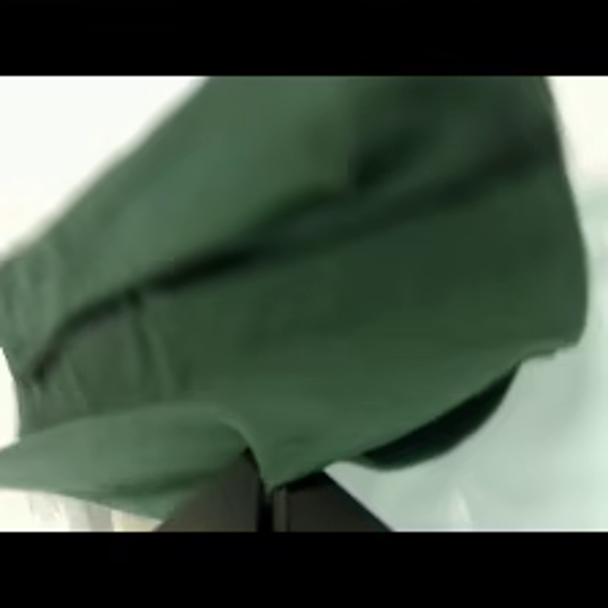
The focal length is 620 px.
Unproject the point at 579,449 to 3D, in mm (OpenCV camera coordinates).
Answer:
(123, 43, 244)

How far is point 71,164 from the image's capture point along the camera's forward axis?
529mm

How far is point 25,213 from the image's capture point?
60.4cm

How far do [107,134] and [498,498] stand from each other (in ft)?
1.253

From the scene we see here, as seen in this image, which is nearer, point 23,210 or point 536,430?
point 536,430

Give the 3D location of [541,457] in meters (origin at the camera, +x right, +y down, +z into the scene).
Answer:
(0.114, 0.048, 0.257)

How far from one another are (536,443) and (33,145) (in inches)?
19.79

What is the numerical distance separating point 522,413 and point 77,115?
1.352 ft

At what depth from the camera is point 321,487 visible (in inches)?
6.09

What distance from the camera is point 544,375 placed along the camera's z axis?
25.4cm

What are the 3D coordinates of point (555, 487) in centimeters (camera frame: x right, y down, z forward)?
(11.8, 6.0, 25.3)

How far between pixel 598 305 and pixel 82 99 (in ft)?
1.362

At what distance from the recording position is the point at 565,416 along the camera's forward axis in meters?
0.248

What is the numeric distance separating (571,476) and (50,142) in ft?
1.590

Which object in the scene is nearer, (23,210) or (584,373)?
(584,373)

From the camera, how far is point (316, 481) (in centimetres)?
16.0

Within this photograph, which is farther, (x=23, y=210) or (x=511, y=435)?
(x=23, y=210)

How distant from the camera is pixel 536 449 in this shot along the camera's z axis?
259mm

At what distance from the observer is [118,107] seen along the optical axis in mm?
466

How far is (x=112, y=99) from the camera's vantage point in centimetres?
46.2

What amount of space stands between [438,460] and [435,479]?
1.0 centimetres
